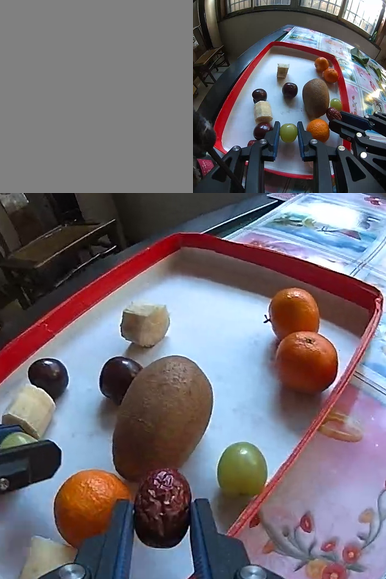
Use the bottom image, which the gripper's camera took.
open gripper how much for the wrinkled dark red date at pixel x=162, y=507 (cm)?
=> 2.0 centimetres or so.
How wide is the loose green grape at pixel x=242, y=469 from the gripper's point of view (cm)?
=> 2.2 centimetres or so.
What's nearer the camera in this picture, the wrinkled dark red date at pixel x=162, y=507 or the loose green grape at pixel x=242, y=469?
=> The wrinkled dark red date.
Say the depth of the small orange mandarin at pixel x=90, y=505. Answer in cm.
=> It's about 12.8 centimetres away.
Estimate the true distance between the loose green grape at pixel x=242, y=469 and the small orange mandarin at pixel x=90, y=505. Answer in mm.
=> Approximately 64 millimetres.
